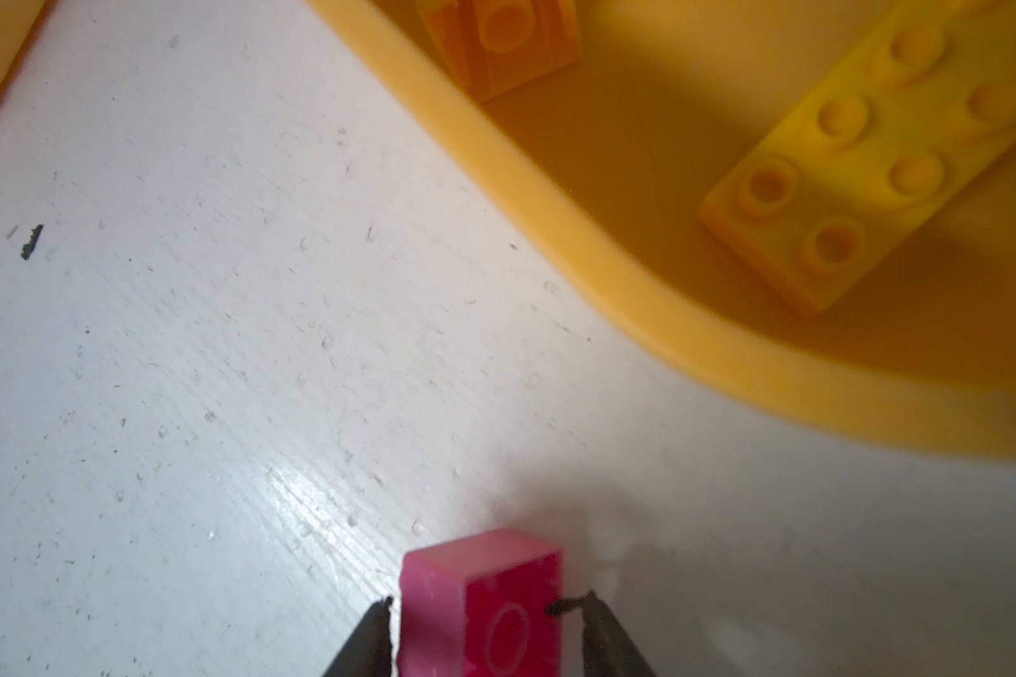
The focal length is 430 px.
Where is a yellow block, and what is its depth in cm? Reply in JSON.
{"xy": [963, 68], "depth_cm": 8.0}
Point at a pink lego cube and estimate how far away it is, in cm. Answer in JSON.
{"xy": [479, 586], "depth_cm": 8.1}
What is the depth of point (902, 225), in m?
0.083
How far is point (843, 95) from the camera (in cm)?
8.4
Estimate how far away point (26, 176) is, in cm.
18.5
